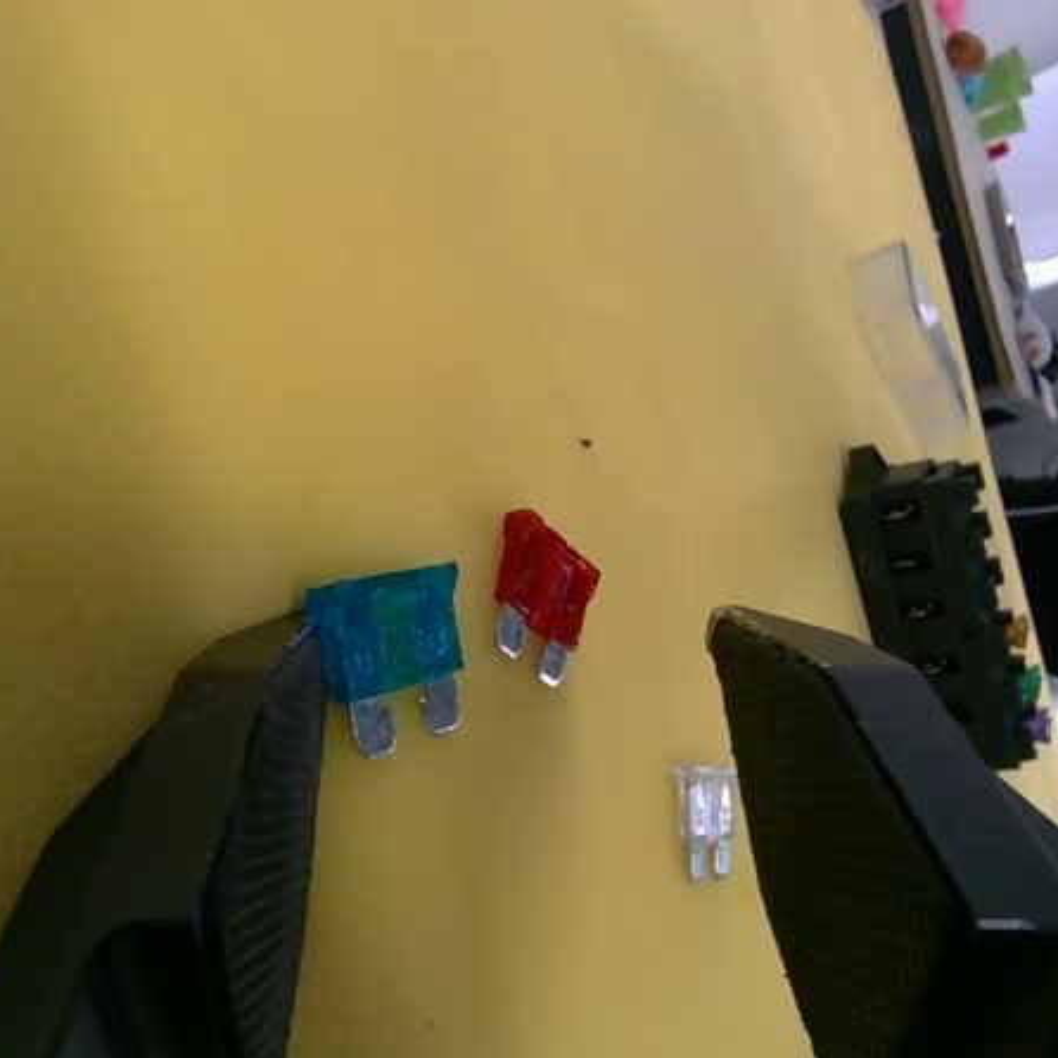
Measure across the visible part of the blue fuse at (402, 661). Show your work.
Real size ≈ 1.4 cm
Endpoints: (325, 674), (461, 652)
Size in the image = sqrt((461 - 325)^2 + (674 - 652)^2) = 138 px
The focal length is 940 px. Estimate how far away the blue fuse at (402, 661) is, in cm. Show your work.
Distance = focal length * real size / size in the image = 940 * 1.4 / 138 = 9.5 cm
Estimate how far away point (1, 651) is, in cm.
7.4
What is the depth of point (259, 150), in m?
0.11
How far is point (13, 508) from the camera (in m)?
0.08
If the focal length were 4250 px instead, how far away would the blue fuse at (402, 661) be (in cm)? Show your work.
Distance = focal length * real size / size in the image = 4250 * 1.4 / 138 = 43.1 cm
